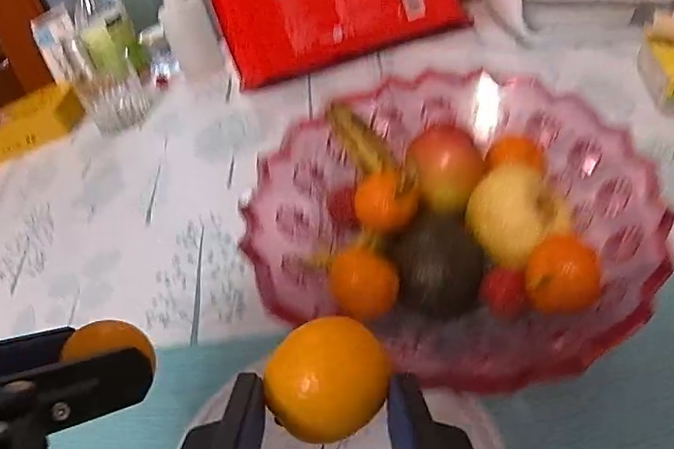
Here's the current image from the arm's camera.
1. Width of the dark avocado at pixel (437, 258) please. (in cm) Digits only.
5.7
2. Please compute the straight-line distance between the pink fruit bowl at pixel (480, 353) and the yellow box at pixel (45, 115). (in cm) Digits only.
62.2
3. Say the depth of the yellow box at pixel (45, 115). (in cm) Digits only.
55.5
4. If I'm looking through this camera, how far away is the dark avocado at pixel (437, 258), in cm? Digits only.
26.5
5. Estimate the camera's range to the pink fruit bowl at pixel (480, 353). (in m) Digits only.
0.239
